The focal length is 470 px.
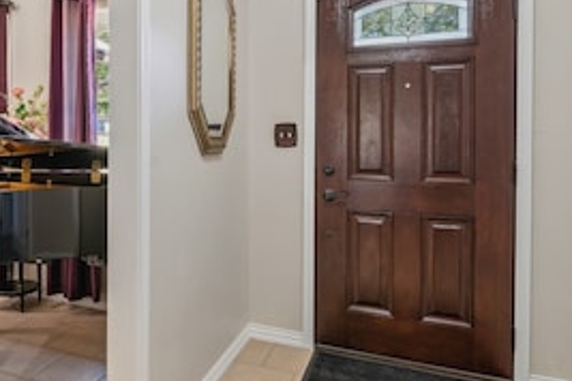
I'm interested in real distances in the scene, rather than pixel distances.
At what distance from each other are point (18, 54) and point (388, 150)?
2.89 metres

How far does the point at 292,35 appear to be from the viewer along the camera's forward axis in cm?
287

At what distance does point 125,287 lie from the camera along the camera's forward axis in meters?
1.71

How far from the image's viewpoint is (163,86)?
1768 mm

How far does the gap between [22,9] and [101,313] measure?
2.49 m

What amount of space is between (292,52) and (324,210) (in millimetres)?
962

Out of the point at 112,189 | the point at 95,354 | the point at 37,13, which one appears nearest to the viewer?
the point at 112,189

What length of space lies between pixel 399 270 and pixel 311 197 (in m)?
0.59

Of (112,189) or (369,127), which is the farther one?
(369,127)

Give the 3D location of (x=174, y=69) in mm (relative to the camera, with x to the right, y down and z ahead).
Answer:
(-469, -507, 1860)

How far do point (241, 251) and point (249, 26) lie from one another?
1383 mm

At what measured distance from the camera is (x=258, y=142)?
9.87 feet

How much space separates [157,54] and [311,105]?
1.36 m

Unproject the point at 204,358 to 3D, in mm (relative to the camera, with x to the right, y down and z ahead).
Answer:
(-444, 802, 2459)

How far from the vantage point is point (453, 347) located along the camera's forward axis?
9.91ft

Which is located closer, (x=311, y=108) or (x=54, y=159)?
(x=54, y=159)

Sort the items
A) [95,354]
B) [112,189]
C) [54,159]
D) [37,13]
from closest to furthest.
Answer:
[112,189], [54,159], [95,354], [37,13]

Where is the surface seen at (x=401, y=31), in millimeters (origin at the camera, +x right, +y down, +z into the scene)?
(589, -914, 2796)

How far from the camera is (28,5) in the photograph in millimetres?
3295

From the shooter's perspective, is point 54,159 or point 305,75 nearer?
point 54,159

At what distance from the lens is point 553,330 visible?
2.92m

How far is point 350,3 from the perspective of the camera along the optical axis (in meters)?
2.79

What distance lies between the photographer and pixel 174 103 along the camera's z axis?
1.89m
